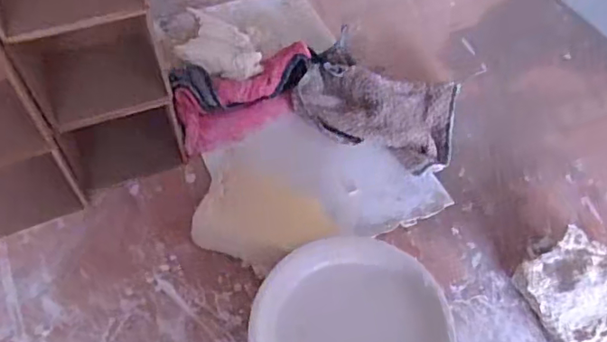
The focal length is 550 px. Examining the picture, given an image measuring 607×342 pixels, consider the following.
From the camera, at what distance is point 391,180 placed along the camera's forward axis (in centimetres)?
62.5

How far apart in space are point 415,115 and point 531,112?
15.6 cm

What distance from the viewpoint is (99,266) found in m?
0.571

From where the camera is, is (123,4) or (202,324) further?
(202,324)

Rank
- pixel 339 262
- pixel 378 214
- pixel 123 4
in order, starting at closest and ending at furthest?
pixel 123 4 < pixel 339 262 < pixel 378 214

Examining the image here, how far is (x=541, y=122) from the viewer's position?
0.681 meters

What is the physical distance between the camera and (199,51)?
2.163 ft

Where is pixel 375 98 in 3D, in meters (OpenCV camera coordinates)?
(0.087, -0.088, 0.655)

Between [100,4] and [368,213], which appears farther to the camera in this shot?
[368,213]

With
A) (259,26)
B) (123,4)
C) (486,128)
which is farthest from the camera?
(259,26)

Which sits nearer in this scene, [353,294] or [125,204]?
[353,294]

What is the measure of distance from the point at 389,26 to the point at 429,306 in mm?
450

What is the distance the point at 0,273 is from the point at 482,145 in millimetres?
545

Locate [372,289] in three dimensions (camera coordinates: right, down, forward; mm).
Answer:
(63, 107, 498)

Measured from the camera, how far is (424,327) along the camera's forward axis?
47.7 cm

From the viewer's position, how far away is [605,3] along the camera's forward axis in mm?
767

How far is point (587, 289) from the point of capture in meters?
0.524

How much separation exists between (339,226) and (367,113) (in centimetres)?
14.2

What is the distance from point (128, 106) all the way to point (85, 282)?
0.179 meters

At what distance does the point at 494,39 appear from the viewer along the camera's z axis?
774mm

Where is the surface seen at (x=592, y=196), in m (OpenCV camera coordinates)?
(0.342, 0.031, 0.624)

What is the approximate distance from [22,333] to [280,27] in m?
0.478

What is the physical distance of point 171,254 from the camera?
0.579 m
